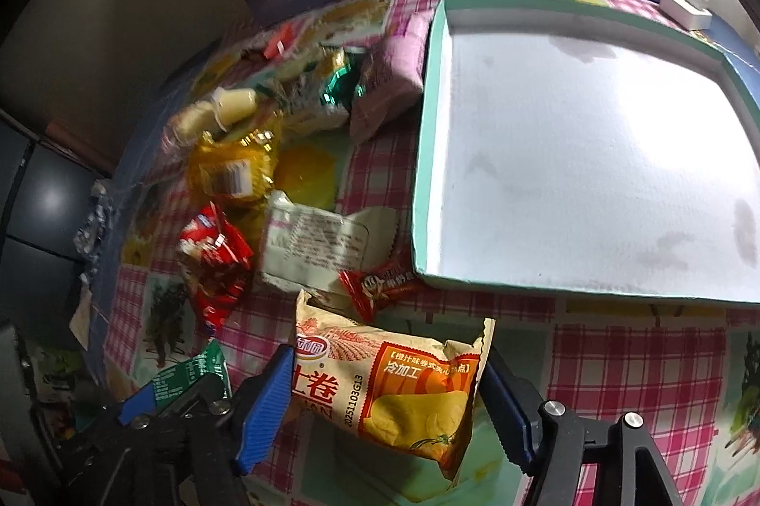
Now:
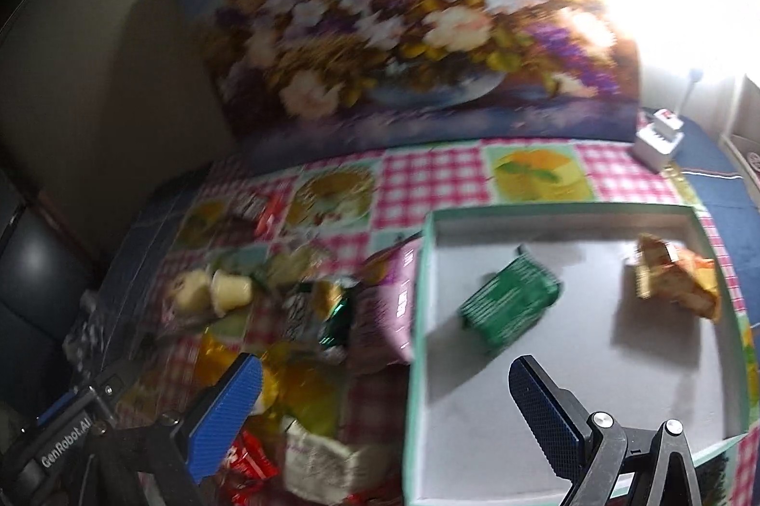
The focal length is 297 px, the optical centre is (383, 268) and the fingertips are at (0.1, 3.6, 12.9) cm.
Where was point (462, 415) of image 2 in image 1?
[490, 169]
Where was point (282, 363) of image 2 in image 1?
[277, 147]
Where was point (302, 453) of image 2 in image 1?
[287, 228]
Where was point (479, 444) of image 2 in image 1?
[515, 205]
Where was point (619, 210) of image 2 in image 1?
[647, 27]
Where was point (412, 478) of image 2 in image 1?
[424, 232]
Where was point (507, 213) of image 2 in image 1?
[526, 7]
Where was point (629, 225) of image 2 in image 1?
[658, 49]
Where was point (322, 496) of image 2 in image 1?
[306, 283]
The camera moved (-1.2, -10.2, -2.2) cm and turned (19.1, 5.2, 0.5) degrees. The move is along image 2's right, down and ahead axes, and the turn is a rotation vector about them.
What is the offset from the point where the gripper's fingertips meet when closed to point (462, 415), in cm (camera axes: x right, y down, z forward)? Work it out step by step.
Same point in image 1: (490, 169)
Lens distortion: too large to triangulate
Depth by eye: about 18.2 cm
Right of the camera: about 5.4 cm
Down from the camera: about 10.1 cm
From the fingertips = (right, down, depth) - fingertips = (5.4, 10.1, 18.2) - (0.1, 3.6, 12.9) = (5.3, 6.5, 5.3) cm
Between the fingers? no
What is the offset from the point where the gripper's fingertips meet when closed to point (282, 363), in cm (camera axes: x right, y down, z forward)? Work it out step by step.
Same point in image 1: (277, 147)
Lens distortion: too large to triangulate
Depth by eye: about 21.7 cm
Right of the camera: about -8.0 cm
Down from the camera: about 7.5 cm
From the fingertips = (right, down, depth) - fingertips = (-8.0, 7.5, 21.7) - (0.1, 3.6, 12.9) = (-8.1, 3.9, 8.8) cm
Between the fingers? no
